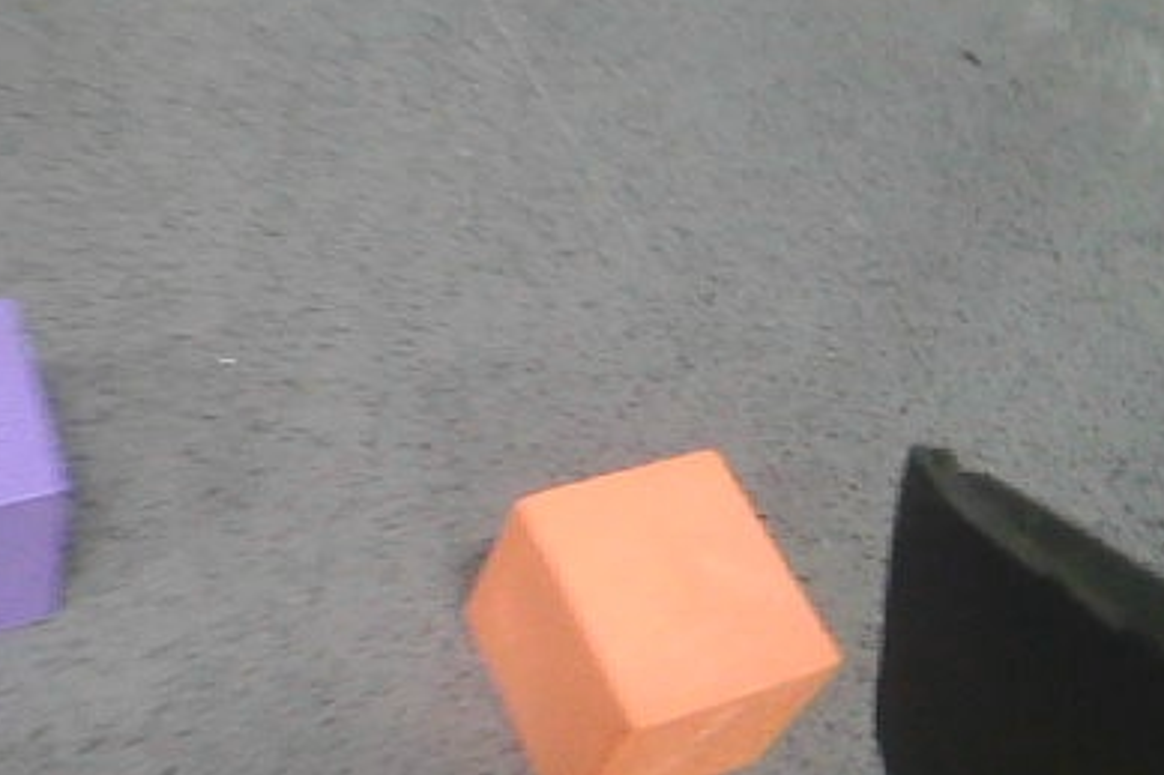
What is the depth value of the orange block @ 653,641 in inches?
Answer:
Depth: 13.4 in.
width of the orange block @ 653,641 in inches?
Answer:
Just about 3.2 in.
